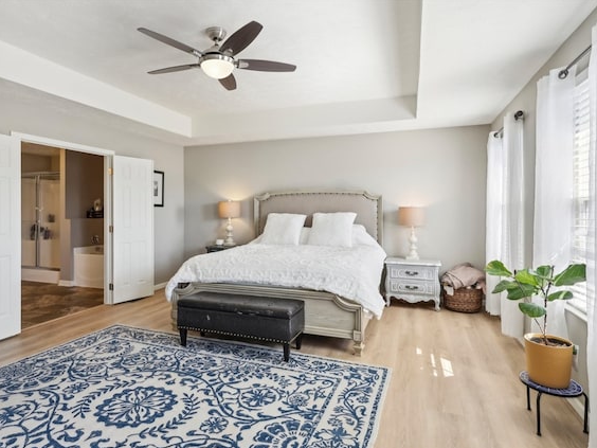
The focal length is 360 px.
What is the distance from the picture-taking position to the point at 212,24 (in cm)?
274

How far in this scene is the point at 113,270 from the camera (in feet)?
15.4

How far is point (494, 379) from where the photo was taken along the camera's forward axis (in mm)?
2701

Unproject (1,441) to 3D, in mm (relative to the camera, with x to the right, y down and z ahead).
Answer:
(-1588, 1159, 1872)

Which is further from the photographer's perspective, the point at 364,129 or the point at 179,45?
the point at 364,129

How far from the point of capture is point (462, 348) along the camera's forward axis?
333 cm

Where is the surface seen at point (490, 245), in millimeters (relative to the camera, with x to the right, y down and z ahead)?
(2206, 243, 4250)

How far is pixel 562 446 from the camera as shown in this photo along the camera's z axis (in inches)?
76.9

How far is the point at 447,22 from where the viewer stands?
2.21m

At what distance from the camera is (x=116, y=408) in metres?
2.20

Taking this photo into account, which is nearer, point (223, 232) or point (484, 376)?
point (484, 376)

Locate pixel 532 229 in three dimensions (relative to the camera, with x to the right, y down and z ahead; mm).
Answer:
(1945, 43, 3083)

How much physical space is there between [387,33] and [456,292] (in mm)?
3168

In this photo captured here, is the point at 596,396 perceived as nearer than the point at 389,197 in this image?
Yes

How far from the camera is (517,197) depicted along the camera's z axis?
10.7ft

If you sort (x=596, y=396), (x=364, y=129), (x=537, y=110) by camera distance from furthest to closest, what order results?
(x=364, y=129)
(x=537, y=110)
(x=596, y=396)

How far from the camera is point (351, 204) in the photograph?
527cm

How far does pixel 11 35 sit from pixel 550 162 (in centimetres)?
422

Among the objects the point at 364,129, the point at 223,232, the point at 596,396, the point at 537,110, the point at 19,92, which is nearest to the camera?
the point at 596,396

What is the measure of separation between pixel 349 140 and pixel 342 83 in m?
1.42

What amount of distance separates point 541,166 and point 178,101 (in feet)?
13.1

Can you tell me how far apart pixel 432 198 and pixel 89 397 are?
4479 mm

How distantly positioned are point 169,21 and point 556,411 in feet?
12.3
